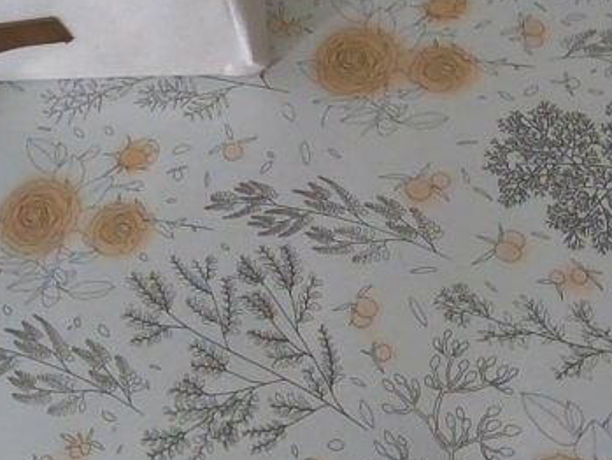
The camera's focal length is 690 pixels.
The table located at <341, 323> lies at a distance from the surface at <348, 401> of about 3.2 centimetres.
Of the two, the surface at <407, 438> and the surface at <79, 130>, the farther is the surface at <79, 130>.
From the viewpoint of this photo, the table located at <341, 323> is 29.2 centimetres away.
The surface at <595, 222> is at a depth of 29.9 centimetres.
